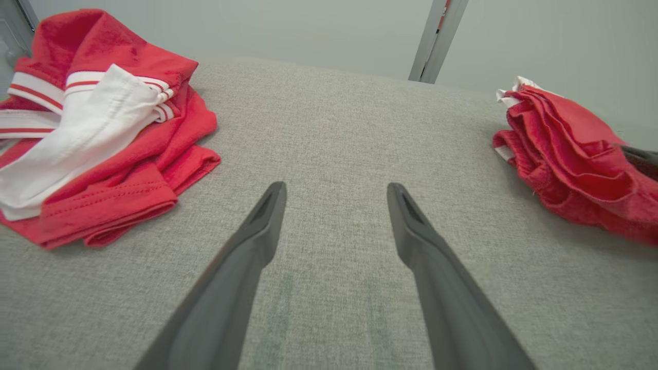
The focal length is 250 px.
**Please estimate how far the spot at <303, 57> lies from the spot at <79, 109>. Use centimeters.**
55.0 cm.

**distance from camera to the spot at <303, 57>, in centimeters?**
63.2 cm.

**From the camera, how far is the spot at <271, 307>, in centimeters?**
13.2 cm.

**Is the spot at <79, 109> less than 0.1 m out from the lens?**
No.

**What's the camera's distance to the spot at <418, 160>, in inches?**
8.8 in.

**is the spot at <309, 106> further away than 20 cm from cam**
Yes.

